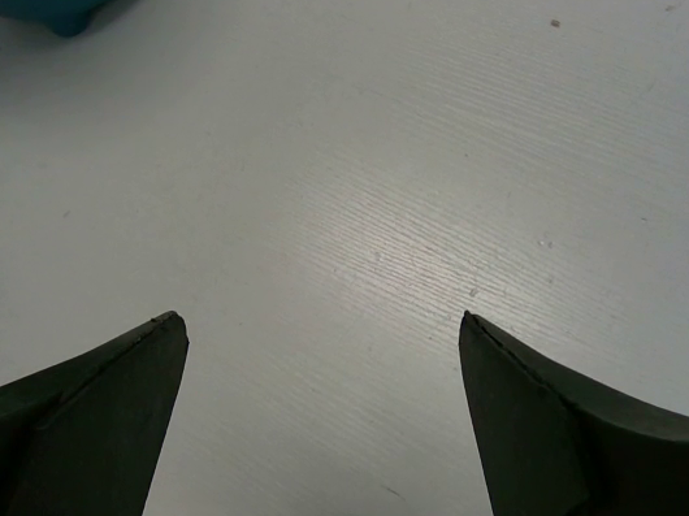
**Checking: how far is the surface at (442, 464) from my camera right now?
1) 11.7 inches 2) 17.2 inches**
1)

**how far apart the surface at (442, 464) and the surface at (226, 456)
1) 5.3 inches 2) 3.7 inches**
1)

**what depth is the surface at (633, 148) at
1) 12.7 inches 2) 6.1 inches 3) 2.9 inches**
1)

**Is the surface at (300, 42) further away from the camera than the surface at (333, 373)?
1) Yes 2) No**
1)

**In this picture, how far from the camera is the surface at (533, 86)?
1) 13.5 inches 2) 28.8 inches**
1)

